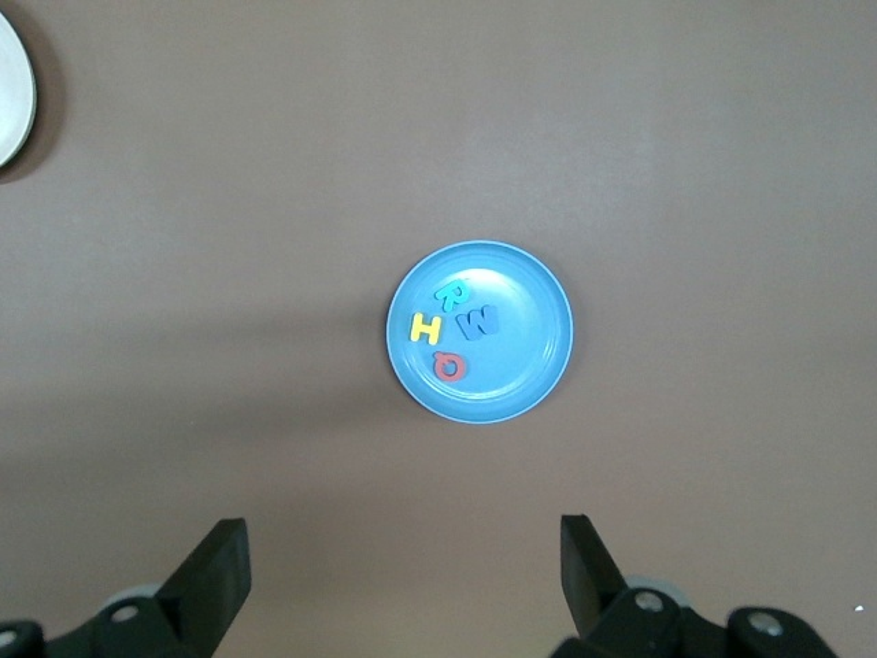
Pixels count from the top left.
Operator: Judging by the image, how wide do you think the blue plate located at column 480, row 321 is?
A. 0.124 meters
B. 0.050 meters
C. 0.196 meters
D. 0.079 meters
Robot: C
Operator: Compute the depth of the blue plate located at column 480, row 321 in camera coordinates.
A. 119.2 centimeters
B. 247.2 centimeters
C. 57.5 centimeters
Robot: C
